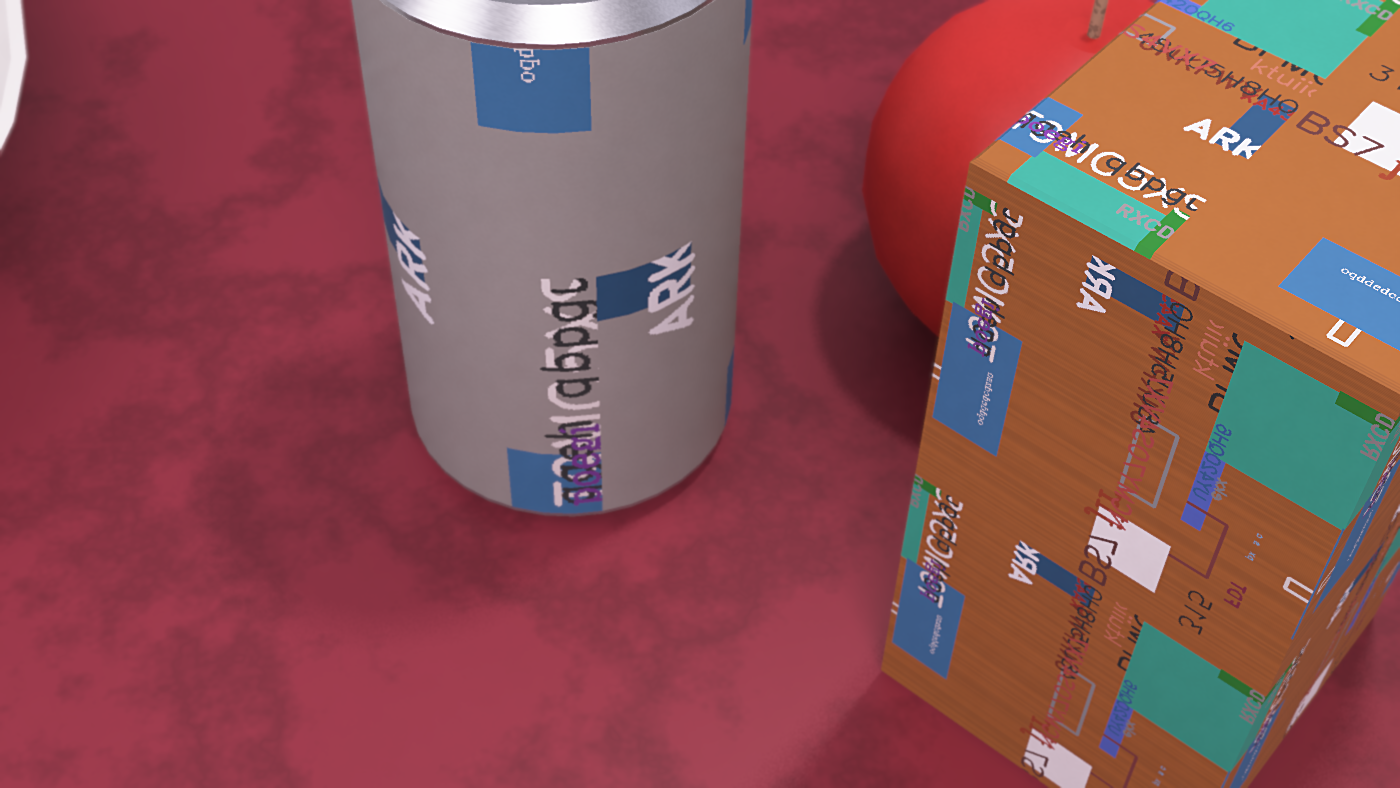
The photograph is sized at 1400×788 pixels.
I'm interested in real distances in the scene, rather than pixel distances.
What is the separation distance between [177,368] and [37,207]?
64 millimetres

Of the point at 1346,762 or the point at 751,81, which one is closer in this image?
the point at 1346,762

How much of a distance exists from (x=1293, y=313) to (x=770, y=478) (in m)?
0.156

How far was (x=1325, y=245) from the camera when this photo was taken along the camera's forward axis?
23.4 centimetres

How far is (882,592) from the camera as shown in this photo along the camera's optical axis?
0.349 m

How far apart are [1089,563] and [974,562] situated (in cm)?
2.5

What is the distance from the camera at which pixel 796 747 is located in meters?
0.326

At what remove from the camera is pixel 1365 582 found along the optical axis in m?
0.298

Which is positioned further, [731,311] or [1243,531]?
[731,311]

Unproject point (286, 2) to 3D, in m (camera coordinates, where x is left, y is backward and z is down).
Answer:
(0.106, -0.469, -0.101)

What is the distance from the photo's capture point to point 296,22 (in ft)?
1.520

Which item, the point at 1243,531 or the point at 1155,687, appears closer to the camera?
the point at 1243,531

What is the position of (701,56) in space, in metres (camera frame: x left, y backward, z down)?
(0.000, -0.285, -0.053)

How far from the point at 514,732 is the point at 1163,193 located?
155 mm

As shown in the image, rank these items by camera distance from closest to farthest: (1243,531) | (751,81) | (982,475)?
1. (1243,531)
2. (982,475)
3. (751,81)

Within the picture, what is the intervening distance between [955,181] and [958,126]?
0.010 metres

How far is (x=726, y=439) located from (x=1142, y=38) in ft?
0.460

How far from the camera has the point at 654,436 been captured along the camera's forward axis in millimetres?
344

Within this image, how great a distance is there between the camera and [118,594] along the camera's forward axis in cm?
34.5

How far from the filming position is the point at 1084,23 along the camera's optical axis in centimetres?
34.8

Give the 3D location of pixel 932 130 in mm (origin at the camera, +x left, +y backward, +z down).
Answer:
(-44, -347, -50)

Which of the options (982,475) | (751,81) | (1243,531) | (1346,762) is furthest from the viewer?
(751,81)

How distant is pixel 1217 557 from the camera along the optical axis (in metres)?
0.257
